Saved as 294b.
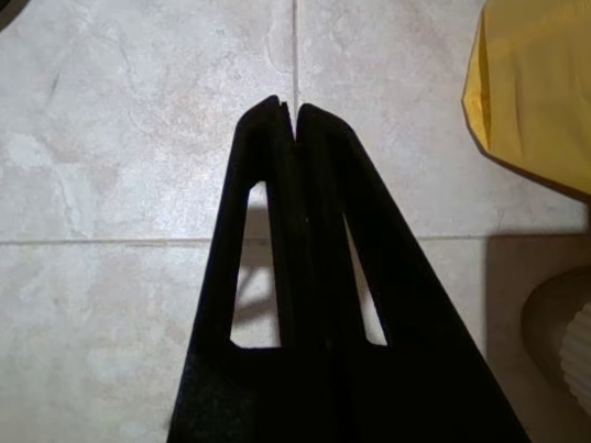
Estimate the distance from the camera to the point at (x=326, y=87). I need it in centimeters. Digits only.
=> 68.0
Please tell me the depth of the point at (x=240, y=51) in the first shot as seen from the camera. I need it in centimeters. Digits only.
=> 67.2
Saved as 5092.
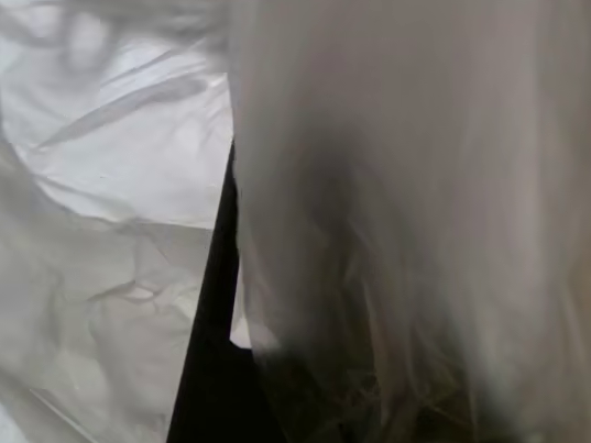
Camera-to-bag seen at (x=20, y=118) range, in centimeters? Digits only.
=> 29.6
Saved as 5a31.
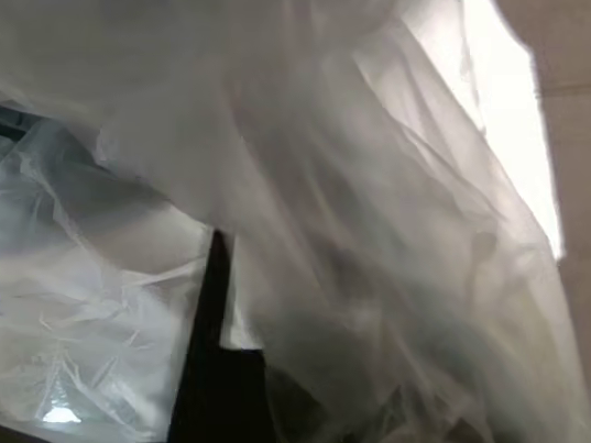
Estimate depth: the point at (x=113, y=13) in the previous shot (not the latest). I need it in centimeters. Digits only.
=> 27.3
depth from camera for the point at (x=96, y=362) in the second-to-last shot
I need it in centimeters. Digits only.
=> 39.5
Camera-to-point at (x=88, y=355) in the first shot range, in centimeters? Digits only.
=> 68.1
